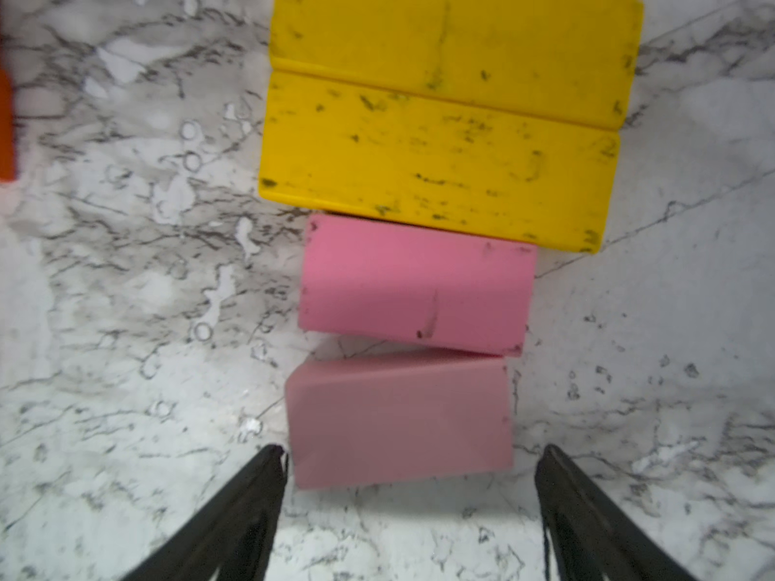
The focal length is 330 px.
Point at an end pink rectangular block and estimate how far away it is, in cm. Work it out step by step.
Location: (398, 418)
Edges: (288, 427), (509, 406)
Size in the image = sqrt((509 - 288)^2 + (427 - 406)^2) = 222 px
Physical size: about 5.6 cm
Distance = focal length * physical size / size in the image = 330 * 5.6 / 222 = 8.3 cm
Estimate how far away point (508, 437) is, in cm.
8.4
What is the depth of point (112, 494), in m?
0.103
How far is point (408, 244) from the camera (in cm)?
8.4
